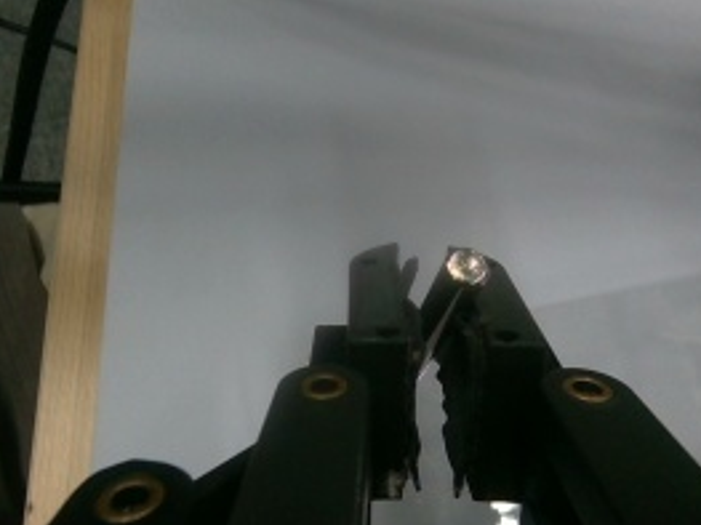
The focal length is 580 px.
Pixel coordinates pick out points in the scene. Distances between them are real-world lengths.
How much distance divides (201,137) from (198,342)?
0.071 meters

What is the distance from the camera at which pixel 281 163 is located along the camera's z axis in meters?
0.193

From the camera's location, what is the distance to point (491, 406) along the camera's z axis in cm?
7.6

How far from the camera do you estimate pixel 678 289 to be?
7.88 inches

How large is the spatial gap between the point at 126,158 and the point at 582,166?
162 mm

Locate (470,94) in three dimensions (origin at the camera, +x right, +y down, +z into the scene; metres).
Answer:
(0.047, -0.065, 0.226)

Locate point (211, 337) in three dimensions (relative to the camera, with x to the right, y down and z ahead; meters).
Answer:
(-0.038, 0.021, 0.161)

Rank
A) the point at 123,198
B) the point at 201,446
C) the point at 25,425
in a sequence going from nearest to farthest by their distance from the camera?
the point at 201,446, the point at 123,198, the point at 25,425

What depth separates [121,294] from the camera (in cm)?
16.2

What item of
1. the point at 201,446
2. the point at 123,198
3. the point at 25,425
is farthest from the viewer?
the point at 25,425

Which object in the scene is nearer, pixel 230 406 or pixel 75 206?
pixel 230 406

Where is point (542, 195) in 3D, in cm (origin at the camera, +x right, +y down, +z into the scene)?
(7.0, -2.4, 20.8)

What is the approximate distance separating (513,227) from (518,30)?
103 mm

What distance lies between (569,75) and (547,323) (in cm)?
11.8

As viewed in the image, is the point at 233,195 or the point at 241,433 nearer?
the point at 241,433

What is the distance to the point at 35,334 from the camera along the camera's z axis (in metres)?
0.216

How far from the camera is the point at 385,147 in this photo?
20.5 centimetres

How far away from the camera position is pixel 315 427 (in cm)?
6.5

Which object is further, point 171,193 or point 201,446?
point 171,193

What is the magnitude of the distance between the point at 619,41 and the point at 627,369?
0.524ft

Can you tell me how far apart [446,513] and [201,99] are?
15.1 cm

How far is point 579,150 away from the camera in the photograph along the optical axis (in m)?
0.223

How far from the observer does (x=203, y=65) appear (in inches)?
8.14
